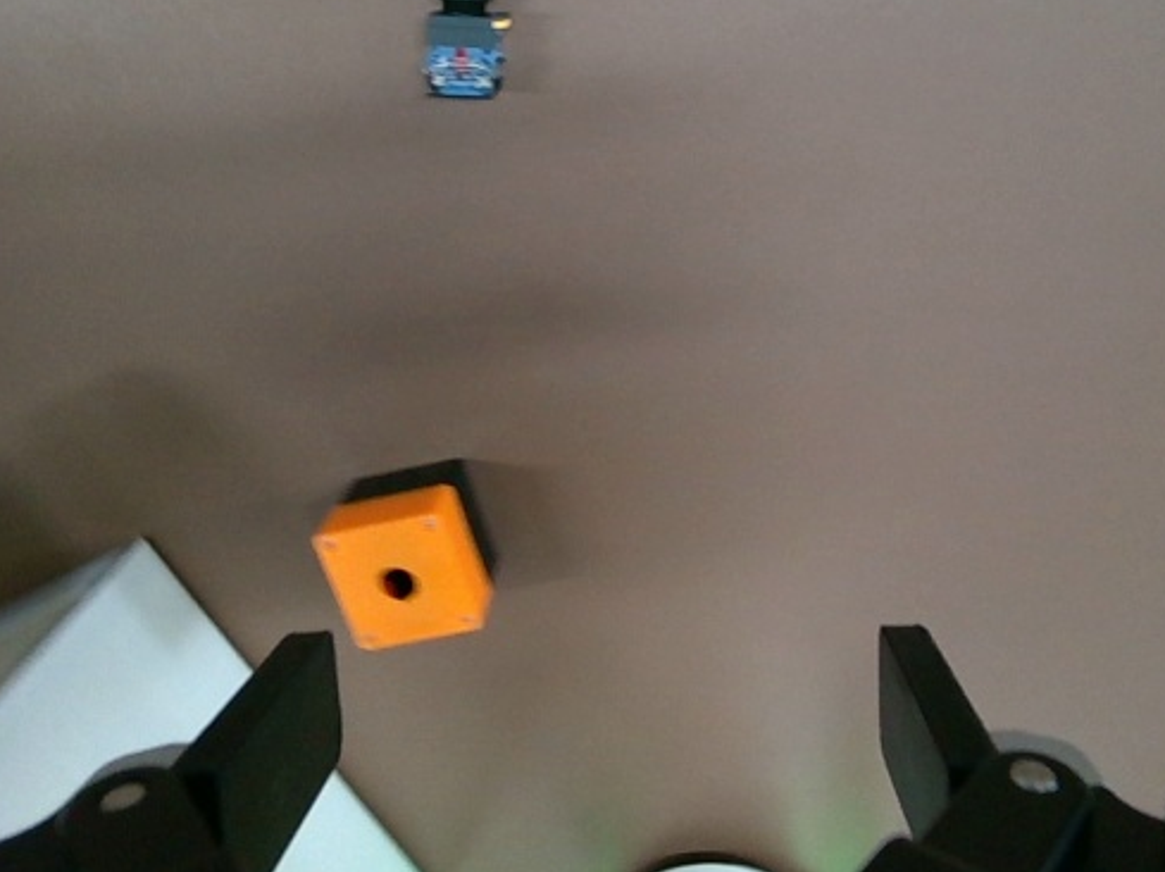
Q1. How wide is the orange box, so I know how far to open the claw? No need to be exact. Don't use digits.
A1. nine centimetres

Q2. How far is the orange box from me, looking through this camera? No need to be exact. Don't use digits.
A2. fifty centimetres

